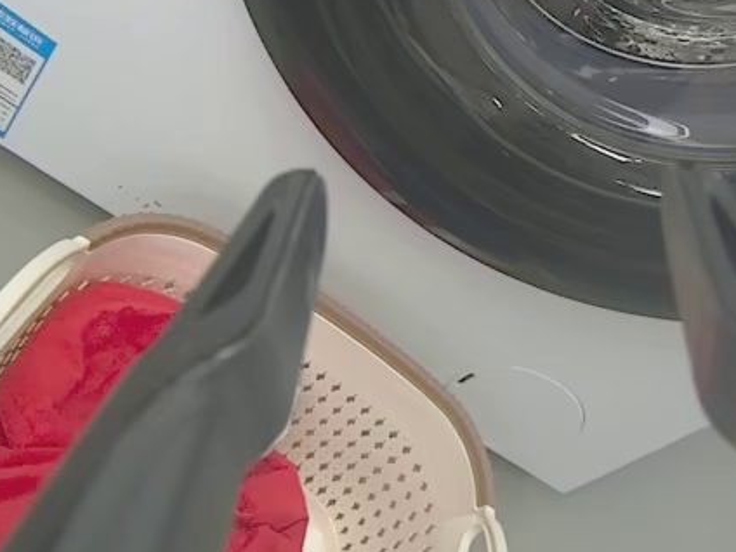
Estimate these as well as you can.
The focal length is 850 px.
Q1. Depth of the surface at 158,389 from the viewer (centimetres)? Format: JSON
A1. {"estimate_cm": 8.3}

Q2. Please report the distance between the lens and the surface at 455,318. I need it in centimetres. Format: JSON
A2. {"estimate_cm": 63.9}

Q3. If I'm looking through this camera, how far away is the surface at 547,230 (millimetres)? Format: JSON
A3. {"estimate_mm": 487}

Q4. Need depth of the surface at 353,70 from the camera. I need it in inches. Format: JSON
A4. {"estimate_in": 18.2}

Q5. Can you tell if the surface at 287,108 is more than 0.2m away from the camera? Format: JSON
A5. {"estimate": true}

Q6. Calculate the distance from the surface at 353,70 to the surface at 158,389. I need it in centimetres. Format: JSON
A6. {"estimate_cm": 39.9}

